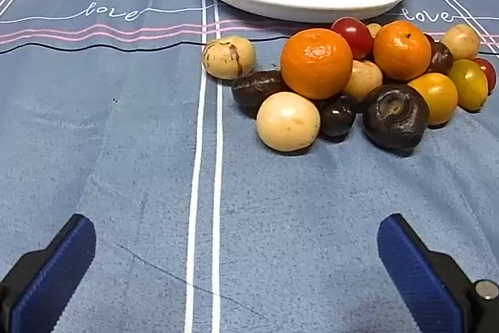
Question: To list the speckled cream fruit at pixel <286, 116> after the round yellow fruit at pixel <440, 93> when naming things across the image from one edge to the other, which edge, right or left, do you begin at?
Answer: right

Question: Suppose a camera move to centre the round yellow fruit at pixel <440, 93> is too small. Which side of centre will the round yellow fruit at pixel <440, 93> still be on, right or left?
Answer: right

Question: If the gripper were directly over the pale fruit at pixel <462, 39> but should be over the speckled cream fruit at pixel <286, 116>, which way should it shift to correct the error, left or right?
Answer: left

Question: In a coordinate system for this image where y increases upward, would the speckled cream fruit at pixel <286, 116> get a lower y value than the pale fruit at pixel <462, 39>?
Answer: yes

